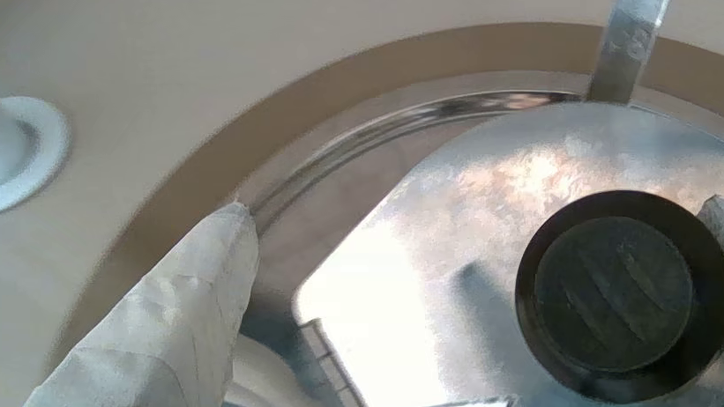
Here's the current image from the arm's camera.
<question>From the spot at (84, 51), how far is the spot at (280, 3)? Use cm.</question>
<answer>About 8.6 cm</answer>
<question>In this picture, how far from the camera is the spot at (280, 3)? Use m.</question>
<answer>About 0.268 m</answer>
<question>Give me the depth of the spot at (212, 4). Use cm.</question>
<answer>About 27.3 cm</answer>
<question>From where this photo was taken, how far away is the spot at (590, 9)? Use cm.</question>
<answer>About 24.4 cm</answer>
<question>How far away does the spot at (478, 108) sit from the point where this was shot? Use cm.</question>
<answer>About 21.6 cm</answer>
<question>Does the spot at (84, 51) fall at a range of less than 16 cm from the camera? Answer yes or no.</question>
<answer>No</answer>
